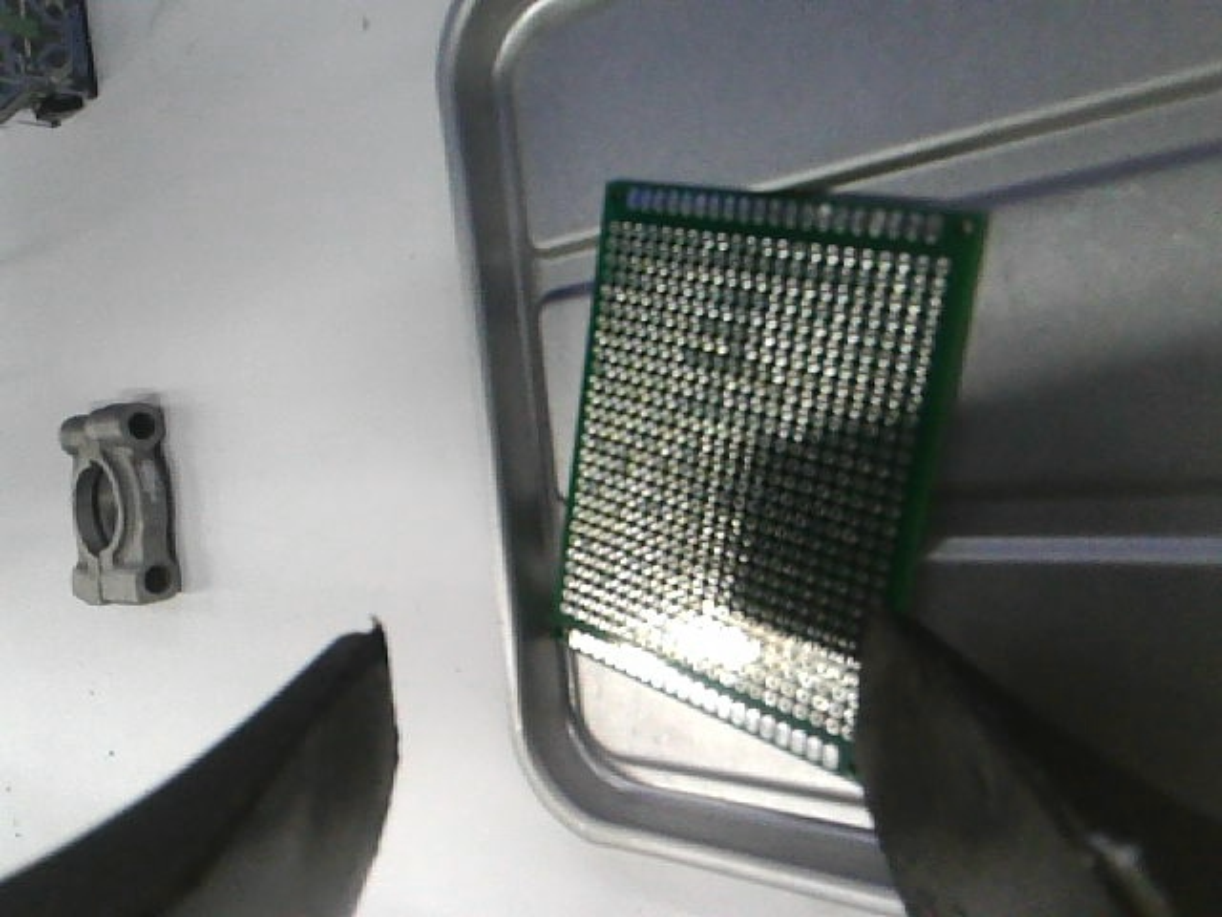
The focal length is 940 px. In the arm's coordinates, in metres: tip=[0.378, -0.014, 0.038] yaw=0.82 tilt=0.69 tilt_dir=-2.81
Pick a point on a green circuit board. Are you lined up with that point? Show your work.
Green circuit board: at (774, 358)
Spot straight below the gripper: (749, 637)
Error right in the image: about 0.006 m
Error up in the image: about 0.041 m
Image right, in the arm's axes = (cos(yaw), sin(yaw)) = (cos(0.82), sin(0.82)) = (0.682, 0.731)
Image up, in the arm's axes = (-sin(yaw), cos(yaw)) = (-0.731, 0.682)
Move = error right * image right + error up * image up = 0.006 * (0.682, 0.731) + 0.041 * (-0.731, 0.682) = (-0.026, 0.032) m
Target = tip + move = (0.378, -0.014) + (-0.026, 0.032) = (0.352, 0.018) m
Distance to move = sqrt((-0.026)^2 + 0.032^2) = 0.041 m
Lined up (within 0.02 m)? 0.041 >= 0.02, so no
